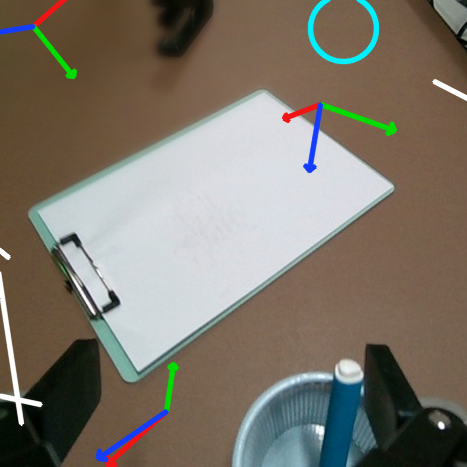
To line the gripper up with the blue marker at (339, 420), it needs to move 4.9 centimetres to the right.
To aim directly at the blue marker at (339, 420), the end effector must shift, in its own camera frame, down.
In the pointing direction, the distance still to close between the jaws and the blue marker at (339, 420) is 6.1 centimetres.
